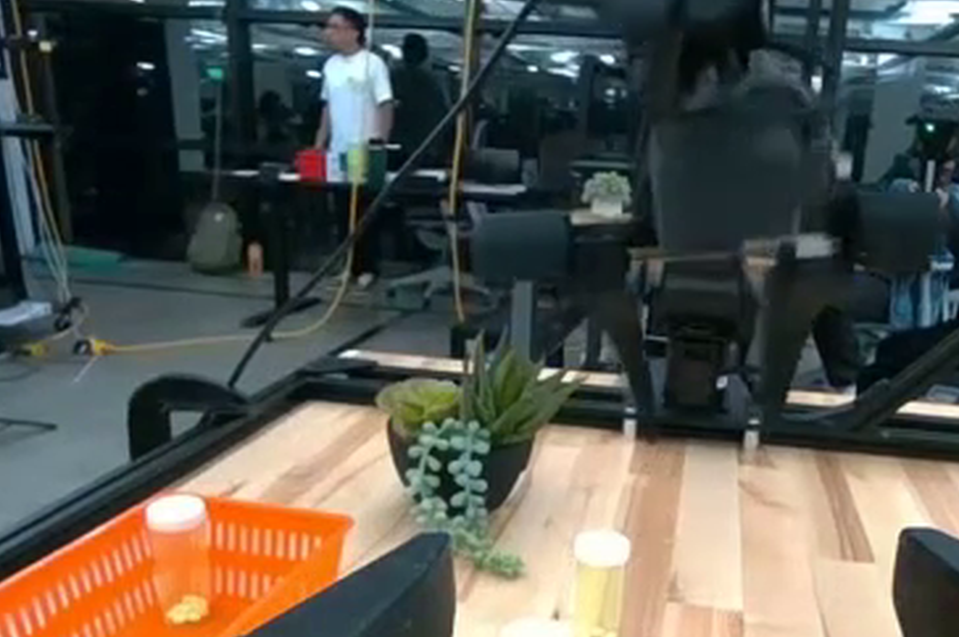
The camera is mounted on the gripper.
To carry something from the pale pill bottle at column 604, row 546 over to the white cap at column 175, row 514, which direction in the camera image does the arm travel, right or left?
Left

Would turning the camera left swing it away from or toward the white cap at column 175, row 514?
Toward

